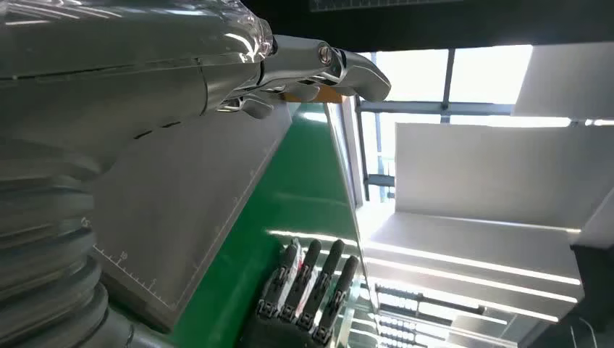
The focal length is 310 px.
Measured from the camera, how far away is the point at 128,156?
0.843 ft

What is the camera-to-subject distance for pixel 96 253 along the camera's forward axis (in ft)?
0.768
